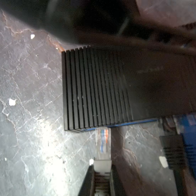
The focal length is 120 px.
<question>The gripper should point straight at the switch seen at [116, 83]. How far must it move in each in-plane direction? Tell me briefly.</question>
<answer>Go 0.5 inches right and 2.3 inches up.</answer>
